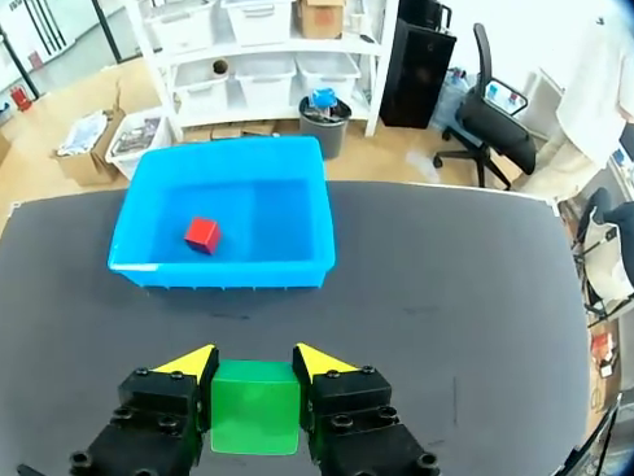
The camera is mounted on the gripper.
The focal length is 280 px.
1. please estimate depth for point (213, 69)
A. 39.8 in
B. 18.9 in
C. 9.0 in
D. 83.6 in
A
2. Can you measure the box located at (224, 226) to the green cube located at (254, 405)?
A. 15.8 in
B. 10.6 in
B
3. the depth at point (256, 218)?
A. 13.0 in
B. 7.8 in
A
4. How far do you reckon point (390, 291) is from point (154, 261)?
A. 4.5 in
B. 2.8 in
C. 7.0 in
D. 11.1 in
D
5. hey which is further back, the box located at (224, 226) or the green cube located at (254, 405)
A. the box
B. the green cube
A
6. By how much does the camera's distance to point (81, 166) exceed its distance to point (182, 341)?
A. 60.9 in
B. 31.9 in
B
